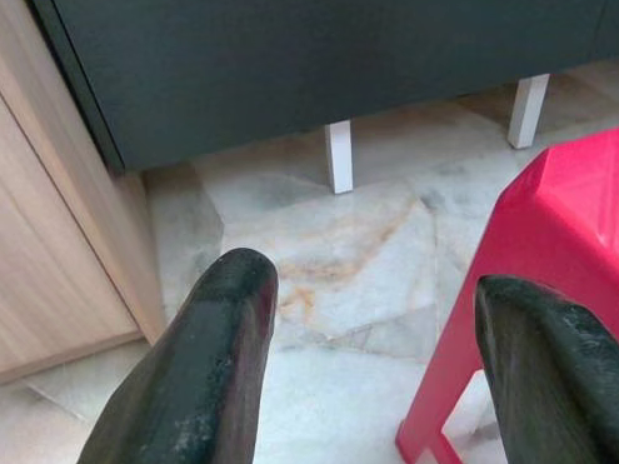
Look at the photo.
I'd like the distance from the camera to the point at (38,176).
About 49.3 cm from the camera.
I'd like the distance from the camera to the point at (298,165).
About 105.1 cm from the camera.
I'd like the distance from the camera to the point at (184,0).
About 59.1 cm from the camera.
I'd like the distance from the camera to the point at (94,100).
About 63.1 cm from the camera.
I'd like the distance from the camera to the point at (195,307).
About 7.6 cm from the camera.
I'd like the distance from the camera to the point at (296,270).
About 84.9 cm from the camera.
